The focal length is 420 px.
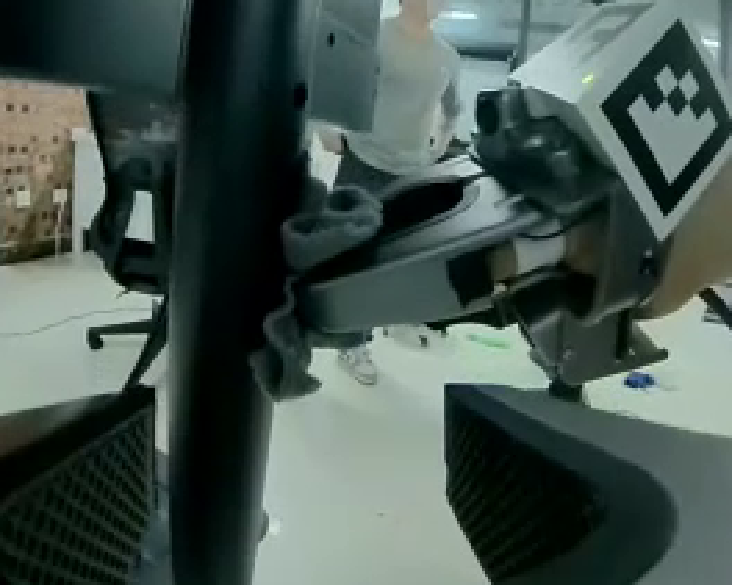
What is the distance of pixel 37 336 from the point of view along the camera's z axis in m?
1.473

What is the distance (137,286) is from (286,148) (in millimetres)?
1330

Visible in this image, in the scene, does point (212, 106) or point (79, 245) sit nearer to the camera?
point (212, 106)

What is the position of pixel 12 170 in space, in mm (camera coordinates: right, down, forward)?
(-1990, -601, 1800)

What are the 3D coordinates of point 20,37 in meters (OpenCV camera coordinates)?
(-0.133, -0.093, 0.109)

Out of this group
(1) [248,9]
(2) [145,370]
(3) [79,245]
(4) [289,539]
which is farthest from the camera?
(3) [79,245]

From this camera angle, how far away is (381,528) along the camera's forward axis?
112.4cm

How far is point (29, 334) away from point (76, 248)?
109.5 centimetres

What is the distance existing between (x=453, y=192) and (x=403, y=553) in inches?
44.47

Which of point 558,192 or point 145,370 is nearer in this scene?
point 558,192

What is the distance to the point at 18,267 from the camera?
1973 millimetres

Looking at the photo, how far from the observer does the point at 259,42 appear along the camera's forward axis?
120 mm

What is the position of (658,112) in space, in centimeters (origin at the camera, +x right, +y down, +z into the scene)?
(10.3, -5.6, 12.4)

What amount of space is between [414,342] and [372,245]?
2.073 m

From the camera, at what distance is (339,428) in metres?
1.503

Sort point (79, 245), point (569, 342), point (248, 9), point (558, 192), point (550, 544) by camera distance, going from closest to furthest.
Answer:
point (550, 544) < point (248, 9) < point (558, 192) < point (569, 342) < point (79, 245)

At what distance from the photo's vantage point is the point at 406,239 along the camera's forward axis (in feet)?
0.515

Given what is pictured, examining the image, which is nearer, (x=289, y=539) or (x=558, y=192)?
(x=558, y=192)

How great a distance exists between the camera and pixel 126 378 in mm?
1415

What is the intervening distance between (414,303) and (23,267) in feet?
8.892

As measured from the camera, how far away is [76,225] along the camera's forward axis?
7.506ft

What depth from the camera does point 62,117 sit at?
196.9cm

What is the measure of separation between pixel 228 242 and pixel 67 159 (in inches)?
108.66
